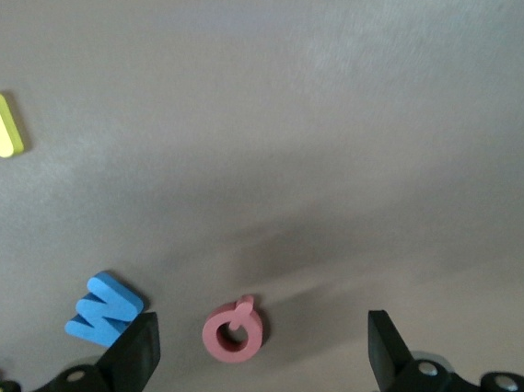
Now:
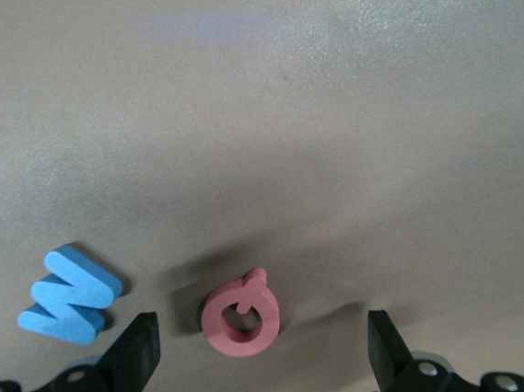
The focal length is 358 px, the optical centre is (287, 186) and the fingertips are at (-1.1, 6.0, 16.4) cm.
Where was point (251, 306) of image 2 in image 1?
[240, 324]
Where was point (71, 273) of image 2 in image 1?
[106, 294]
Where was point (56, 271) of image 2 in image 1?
[95, 292]
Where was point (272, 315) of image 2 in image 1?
[256, 332]
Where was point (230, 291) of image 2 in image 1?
[224, 312]
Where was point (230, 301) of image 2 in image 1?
[224, 320]
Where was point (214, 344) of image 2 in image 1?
[211, 353]
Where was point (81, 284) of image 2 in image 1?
[113, 302]
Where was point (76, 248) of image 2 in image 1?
[111, 275]
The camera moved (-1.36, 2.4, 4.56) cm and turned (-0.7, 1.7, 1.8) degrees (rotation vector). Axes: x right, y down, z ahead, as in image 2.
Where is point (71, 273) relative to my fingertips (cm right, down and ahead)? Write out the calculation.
Match in image 1: (106, 294)
Lens distortion: small
With the camera's turn undone = (106, 294) rotated by (0.7, -1.7, -1.8) degrees = (97, 297)
Disparity in x = 97 - 71 = 26 px
Pixels from centre = 97 - 287 = -190 px
Depth = (focal length · move right - pixels from centre · move ahead) / disparity = (358 · (-1.36) - (-190) · 4.56) / 26 = (-486.88 - (-866.4)) / 26 = 379.52 / 26 = 14.6 cm
Right of the camera = (x - centre x) · depth / focal length = (71 - 287) · 14.6 / 358 = -8.8 cm
Down from the camera = (y - centre y) · depth / focal length = (273 - 186) · 14.6 / 358 = 3.5 cm
From the fingertips = (right, down, depth) - fingertips = (-8.8, 3.5, 14.6) - (-1.1, 6.0, 16.4) = (-7.7, -2.5, -1.8) cm
Between the fingers? no
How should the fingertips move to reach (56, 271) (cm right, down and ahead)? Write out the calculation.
Match in image 1: (95, 292)
Lens distortion: small
With the camera's turn undone = (95, 292) rotated by (0.7, -1.7, -1.8) degrees = (85, 295)
Disparity in x = 85 - 56 = 29 px
Pixels from centre = 85 - 287 = -202 px
Depth = (focal length · move right - pixels from centre · move ahead) / disparity = (358 · (-1.36) - (-202) · 4.56) / 29 = (-486.88 - (-921.12)) / 29 = 434.24 / 29 = 15.0 cm
Right of the camera = (x - centre x) · depth / focal length = (56 - 287) · 15.0 / 358 = -9.7 cm
Down from the camera = (y - centre y) · depth / focal length = (271 - 186) · 15.0 / 358 = 3.6 cm
From the fingertips = (right, down, depth) - fingertips = (-9.7, 3.6, 15.0) - (-1.1, 6.0, 16.4) = (-8.6, -2.4, -1.4) cm
Between the fingers? no
